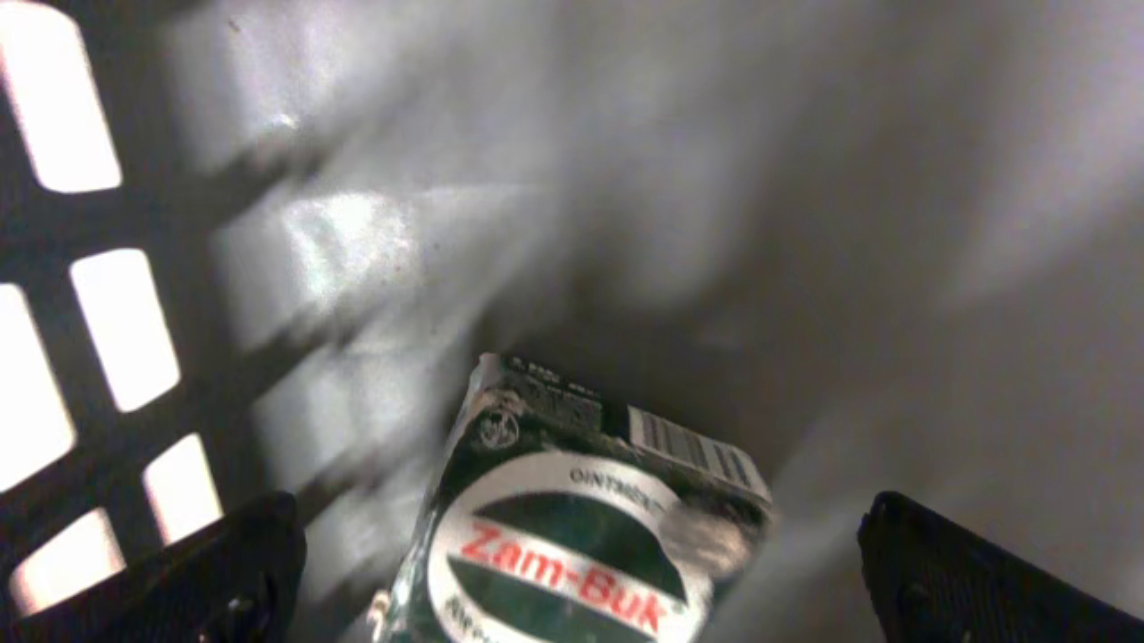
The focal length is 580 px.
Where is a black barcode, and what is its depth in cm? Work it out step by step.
Location: (662, 436)
Edge pixels: (631, 424), (758, 476)
Apparent size = √((758 − 631)² + (476 − 424)²) = 137 px
Real size ≈ 3.0 cm
Distance = focal length × real size ÷ apparent size = 580 × 3.0 ÷ 137 = 12.7 cm
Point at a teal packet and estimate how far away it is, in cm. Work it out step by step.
Location: (597, 511)
Edge pixels: (430, 491), (719, 600)
Apparent size = √((719 − 430)² + (600 − 491)²) = 309 px
Real size ≈ 5.7 cm
Distance = focal length × real size ÷ apparent size = 580 × 5.7 ÷ 309 = 10.7 cm
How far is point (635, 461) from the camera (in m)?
0.11
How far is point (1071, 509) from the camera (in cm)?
15.4
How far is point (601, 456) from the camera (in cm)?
10.6
